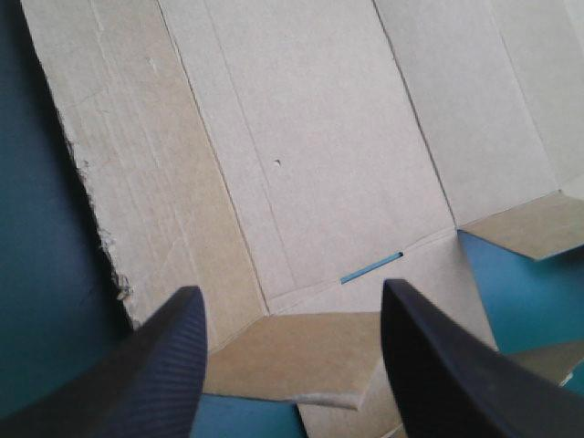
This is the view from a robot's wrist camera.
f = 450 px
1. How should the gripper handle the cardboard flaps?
Gently, folding along the creases
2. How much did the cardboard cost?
Can't tell from the photo
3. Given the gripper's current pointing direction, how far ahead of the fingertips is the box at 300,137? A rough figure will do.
Approx. 9 inches.
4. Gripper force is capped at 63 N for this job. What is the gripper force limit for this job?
The gripper force limit is 63 N.
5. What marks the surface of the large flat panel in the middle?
Straight crease lines
